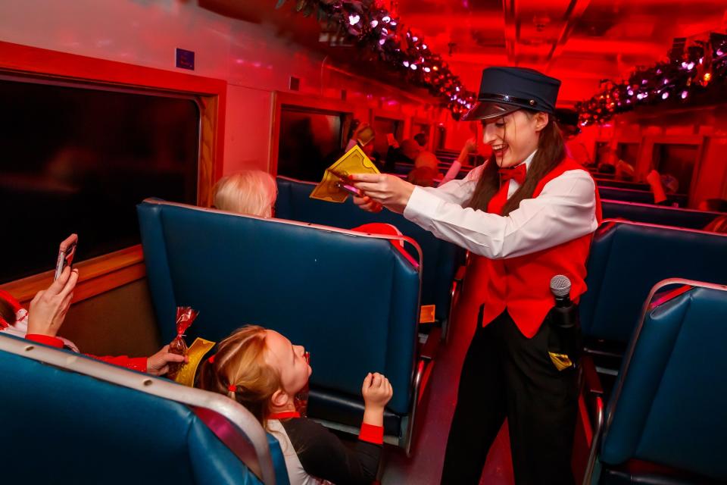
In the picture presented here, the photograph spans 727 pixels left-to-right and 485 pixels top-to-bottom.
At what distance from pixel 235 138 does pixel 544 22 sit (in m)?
5.19

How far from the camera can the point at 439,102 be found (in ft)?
47.3

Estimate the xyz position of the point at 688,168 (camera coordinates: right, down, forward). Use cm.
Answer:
(486, -110, 762)

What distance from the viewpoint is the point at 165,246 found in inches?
90.7

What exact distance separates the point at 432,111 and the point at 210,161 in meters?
12.8

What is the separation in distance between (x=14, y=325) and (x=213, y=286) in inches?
29.3

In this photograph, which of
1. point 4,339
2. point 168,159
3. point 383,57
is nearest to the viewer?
point 4,339

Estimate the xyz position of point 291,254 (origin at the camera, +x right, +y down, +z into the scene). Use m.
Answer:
(-0.29, 0.05, 2.07)

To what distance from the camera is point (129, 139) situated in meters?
2.66

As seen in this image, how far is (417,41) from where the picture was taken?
6039 millimetres

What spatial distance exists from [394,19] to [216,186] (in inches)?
110

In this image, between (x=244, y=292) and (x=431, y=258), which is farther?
(x=431, y=258)

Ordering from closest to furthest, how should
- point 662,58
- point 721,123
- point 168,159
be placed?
point 168,159 < point 721,123 < point 662,58

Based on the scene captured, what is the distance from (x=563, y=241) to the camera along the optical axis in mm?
1719

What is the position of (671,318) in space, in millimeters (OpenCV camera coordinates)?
(989, 244, 1637)

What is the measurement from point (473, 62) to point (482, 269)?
11.7 meters

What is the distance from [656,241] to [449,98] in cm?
802

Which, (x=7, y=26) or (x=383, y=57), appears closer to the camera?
(x=7, y=26)

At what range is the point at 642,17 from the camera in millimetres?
6590

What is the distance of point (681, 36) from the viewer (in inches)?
294

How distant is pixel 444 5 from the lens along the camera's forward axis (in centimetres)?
638

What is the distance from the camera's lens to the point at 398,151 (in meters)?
7.79
